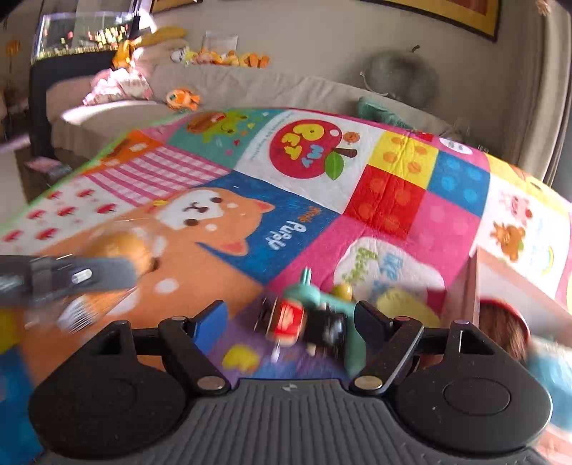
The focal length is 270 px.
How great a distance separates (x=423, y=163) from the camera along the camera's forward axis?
1.200ft

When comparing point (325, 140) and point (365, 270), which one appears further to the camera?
point (325, 140)

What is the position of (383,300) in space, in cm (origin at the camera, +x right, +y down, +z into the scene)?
(7.5, 4.6, 20.4)

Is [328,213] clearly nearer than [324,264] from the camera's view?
No

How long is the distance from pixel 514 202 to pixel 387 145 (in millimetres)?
235

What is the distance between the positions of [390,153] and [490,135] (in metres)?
0.922

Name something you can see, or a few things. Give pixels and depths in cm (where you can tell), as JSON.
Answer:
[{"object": "grey cushion", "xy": [404, 77], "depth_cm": 89.8}, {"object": "blanket", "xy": [304, 222], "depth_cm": 33.2}, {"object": "bun", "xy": [125, 246]}, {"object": "beige sofa", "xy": [250, 89], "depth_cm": 111.0}, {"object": "small toy", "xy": [304, 318], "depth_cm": 17.5}, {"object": "pink cardboard box", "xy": [501, 271], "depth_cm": 21.8}]

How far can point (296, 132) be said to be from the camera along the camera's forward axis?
0.431 meters

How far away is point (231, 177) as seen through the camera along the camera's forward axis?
1.337 ft

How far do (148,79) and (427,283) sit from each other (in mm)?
1958

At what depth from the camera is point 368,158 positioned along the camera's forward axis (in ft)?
1.267

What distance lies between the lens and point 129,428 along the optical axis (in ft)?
0.120

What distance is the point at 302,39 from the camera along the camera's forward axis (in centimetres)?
108.6

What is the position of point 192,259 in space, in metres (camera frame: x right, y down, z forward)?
(-0.090, 0.015, 0.232)

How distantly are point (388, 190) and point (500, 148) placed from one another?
31.81 inches

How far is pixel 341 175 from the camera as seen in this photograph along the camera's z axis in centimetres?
39.2

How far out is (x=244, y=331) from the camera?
183 mm

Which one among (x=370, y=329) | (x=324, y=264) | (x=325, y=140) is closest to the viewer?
(x=370, y=329)
